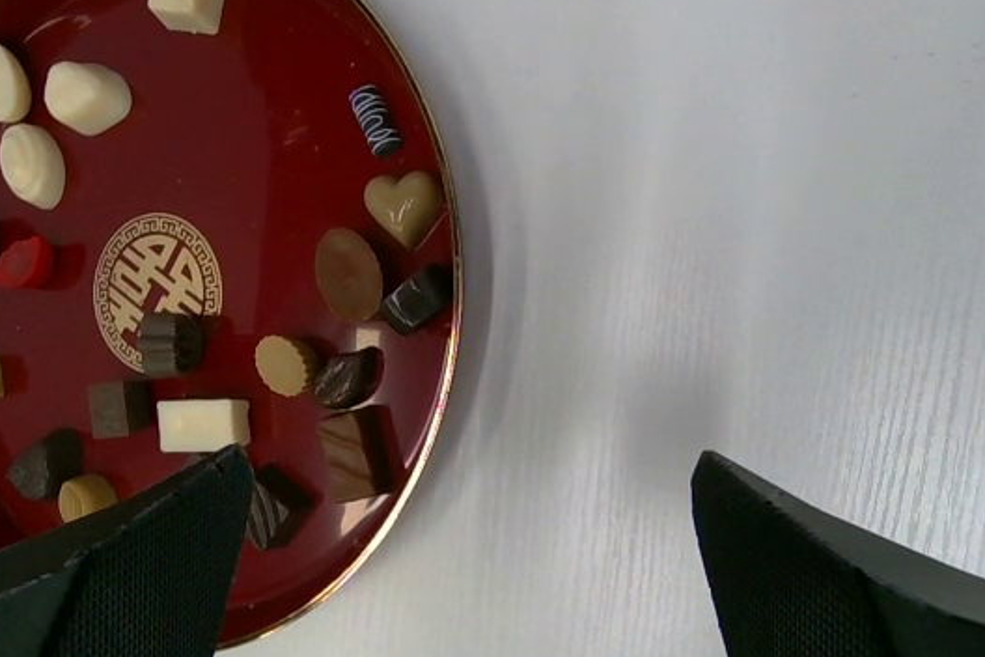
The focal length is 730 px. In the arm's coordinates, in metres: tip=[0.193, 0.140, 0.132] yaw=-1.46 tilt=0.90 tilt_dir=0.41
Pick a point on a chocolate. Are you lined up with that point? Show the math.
Chocolate: at (349, 377)
Spot straight below the gripper: (589, 422)
Error right in the picture ≈ -0.089 m
Error up in the picture ≈ 0.015 m
Picture right, in the arm's axes = (cos(yaw), sin(yaw)) = (cos(-1.46), sin(-1.46)) = (0.111, -0.994)
Picture up, in the arm's axes = (-sin(yaw), cos(yaw)) = (0.994, 0.111)
Move = error right × picture right + error up × picture up = -0.089 × (0.111, -0.994) + 0.015 × (0.994, 0.111) = (0.005, 0.090) m
New position = tip + move = (0.193, 0.140) + (0.005, 0.090) = (0.198, 0.230) m
Length of the move = √(0.005² + 0.090²) = 0.090 m
Lined up (within 0.02 m)? 0.090 ≥ 0.02, so no
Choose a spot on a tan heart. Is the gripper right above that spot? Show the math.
Tan heart: at (407, 202)
Spot straight below the gripper: (589, 422)
Error right in the picture ≈ -0.065 m
Error up in the picture ≈ 0.079 m
Picture right, in the arm's axes = (cos(yaw), sin(yaw)) = (cos(-1.46), sin(-1.46)) = (0.111, -0.994)
Picture up, in the arm's axes = (-sin(yaw), cos(yaw)) = (0.994, 0.111)
Move = error right × picture right + error up × picture up = -0.065 × (0.111, -0.994) + 0.079 × (0.994, 0.111) = (0.071, 0.073) m
New position = tip + move = (0.193, 0.140) + (0.071, 0.073) = (0.264, 0.213) m
Length of the move = √(0.071² + 0.073²) = 0.102 m
Lined up (within 0.02 m)? 0.102 ≥ 0.02, so no
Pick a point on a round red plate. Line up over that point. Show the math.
Round red plate: at (241, 140)
Spot straight below the gripper: (589, 422)
Error right in the picture ≈ -0.145 m
Error up in the picture ≈ 0.111 m
Picture right, in the arm's axes = (cos(yaw), sin(yaw)) = (cos(-1.46), sin(-1.46)) = (0.111, -0.994)
Picture up, in the arm's axes = (-sin(yaw), cos(yaw)) = (0.994, 0.111)
Move = error right × picture right + error up × picture up = -0.145 × (0.111, -0.994) + 0.111 × (0.994, 0.111) = (0.094, 0.156) m
New position = tip + move = (0.193, 0.140) + (0.094, 0.156) = (0.287, 0.296) m
Length of the move = √(0.094² + 0.156²) = 0.182 m
Lined up before the move (within 0.02 m)? 0.182 ≥ 0.02, so no
